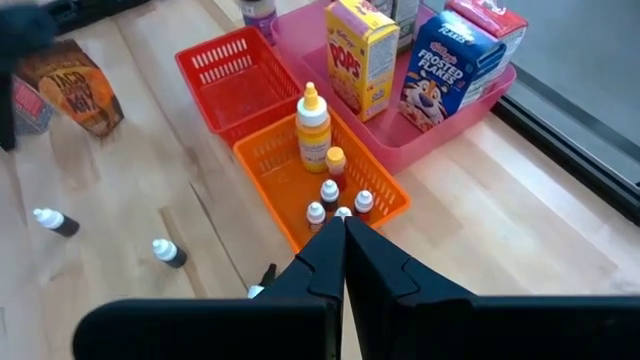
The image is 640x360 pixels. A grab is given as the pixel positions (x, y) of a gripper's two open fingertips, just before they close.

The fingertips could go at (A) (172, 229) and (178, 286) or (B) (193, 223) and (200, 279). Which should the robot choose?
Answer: A

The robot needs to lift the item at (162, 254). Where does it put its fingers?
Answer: [[162, 273], [188, 240]]

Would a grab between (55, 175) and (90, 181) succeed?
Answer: No

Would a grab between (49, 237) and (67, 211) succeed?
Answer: Yes

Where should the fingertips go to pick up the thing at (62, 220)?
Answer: [[54, 238], [71, 212]]

